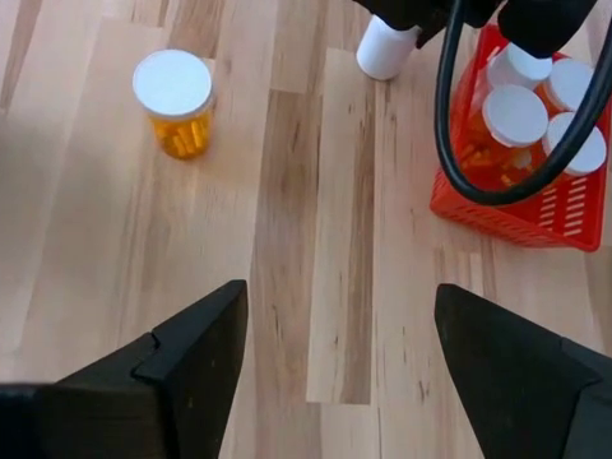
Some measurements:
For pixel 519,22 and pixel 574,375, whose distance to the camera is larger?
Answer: Pixel 519,22
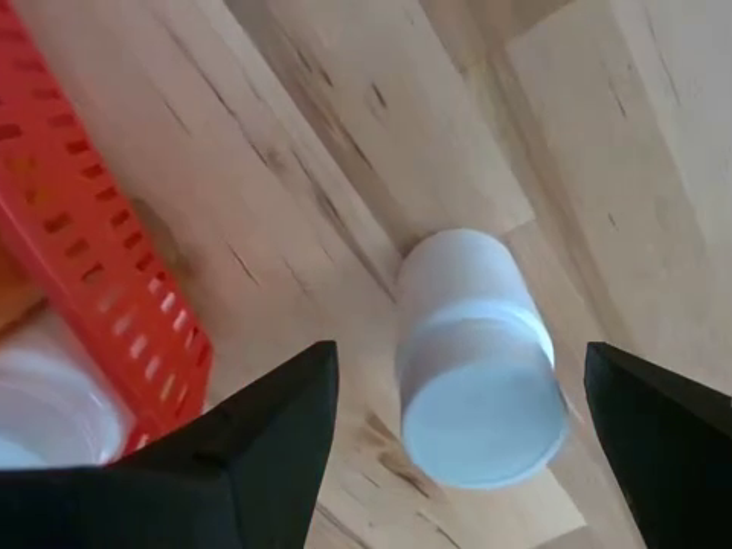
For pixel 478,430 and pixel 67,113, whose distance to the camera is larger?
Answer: Pixel 67,113
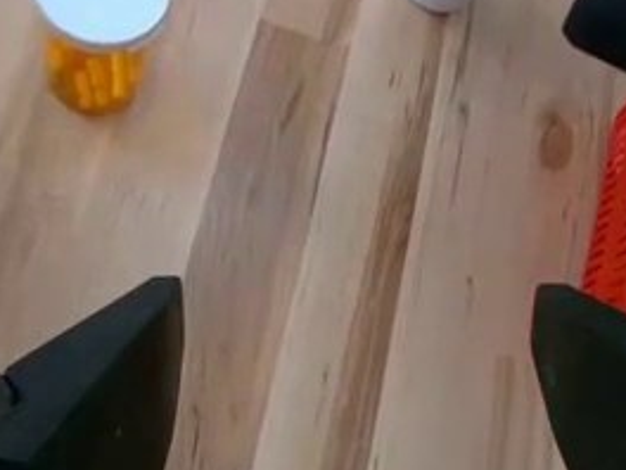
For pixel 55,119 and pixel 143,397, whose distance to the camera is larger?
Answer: Pixel 55,119
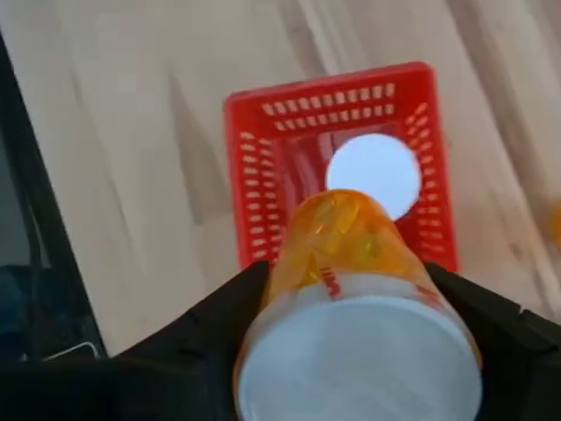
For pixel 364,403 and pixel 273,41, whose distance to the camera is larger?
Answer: Pixel 273,41
